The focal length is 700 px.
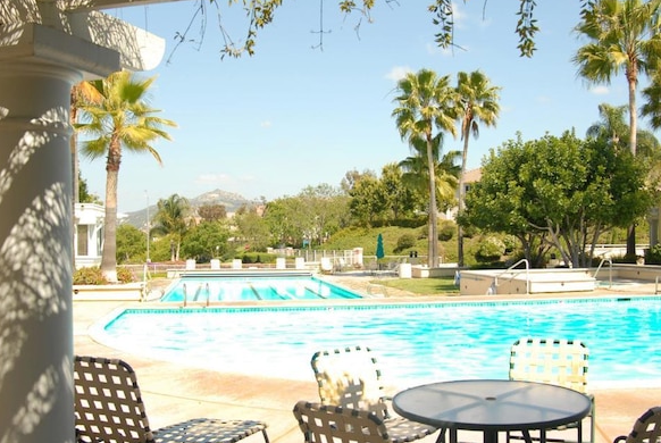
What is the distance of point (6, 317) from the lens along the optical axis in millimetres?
2882

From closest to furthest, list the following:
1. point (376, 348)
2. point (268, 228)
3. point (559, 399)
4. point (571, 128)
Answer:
1. point (559, 399)
2. point (376, 348)
3. point (571, 128)
4. point (268, 228)

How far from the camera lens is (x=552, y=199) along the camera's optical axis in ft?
78.3

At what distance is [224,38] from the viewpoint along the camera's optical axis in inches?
168

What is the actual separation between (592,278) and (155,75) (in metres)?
14.5

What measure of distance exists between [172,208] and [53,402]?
65593 mm

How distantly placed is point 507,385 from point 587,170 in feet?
73.0

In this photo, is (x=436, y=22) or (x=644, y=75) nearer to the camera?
(x=436, y=22)

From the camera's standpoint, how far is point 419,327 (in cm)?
1544

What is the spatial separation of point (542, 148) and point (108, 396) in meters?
23.3

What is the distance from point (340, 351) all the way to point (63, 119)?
228cm

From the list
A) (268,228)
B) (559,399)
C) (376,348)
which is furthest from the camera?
(268,228)

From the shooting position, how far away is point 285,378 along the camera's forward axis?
24.4ft

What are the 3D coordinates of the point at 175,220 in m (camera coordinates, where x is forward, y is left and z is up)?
(65.95, 14.55, 0.05)

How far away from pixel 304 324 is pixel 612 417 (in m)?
10.3

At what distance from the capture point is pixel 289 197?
2306 inches

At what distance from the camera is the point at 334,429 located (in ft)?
9.59

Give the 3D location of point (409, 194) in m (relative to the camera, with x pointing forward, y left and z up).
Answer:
(52.24, -5.88, 1.99)

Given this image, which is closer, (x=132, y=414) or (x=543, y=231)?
(x=132, y=414)

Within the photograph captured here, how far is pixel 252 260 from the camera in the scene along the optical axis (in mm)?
42455

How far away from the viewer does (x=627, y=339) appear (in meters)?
14.1

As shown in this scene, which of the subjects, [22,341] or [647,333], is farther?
[647,333]

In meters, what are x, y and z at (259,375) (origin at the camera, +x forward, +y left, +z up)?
(7.61, 0.77, -1.66)
